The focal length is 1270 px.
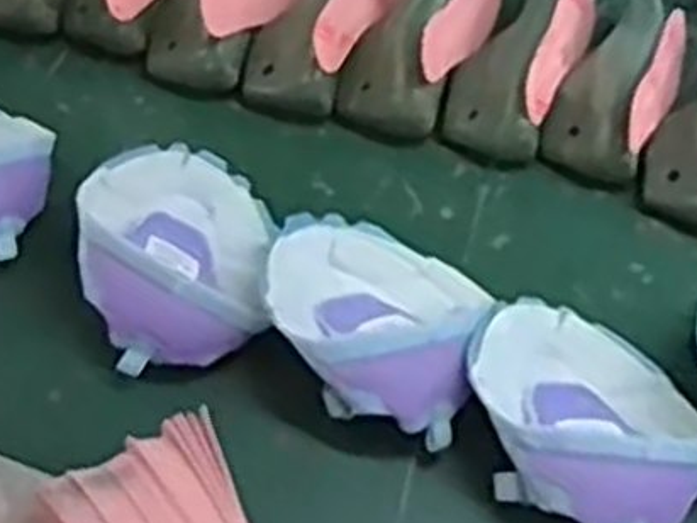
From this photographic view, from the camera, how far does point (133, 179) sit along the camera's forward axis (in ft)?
2.563

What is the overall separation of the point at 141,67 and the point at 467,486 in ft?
1.176

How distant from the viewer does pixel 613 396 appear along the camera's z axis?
30.55 inches

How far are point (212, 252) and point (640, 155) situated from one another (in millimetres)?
285

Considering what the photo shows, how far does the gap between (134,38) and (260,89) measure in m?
0.097

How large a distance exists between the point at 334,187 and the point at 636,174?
19.3 centimetres

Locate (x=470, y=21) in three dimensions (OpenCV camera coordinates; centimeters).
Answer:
(8.2, -16.5, 87.7)

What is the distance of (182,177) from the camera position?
80.2 cm

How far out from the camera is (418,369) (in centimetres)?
72.1

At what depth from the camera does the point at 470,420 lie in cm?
74.1

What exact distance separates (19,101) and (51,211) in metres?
0.113

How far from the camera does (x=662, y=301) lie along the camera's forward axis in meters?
0.815

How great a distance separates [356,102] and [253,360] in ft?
0.633

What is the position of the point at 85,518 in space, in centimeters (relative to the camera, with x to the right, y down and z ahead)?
(-13.0, 12.6, 63.2)

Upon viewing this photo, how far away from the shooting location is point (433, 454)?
75.0cm

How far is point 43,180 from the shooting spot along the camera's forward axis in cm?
77.8

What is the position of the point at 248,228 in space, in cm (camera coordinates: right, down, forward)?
(-6.5, -2.1, 81.2)

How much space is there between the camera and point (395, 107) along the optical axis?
84.3cm
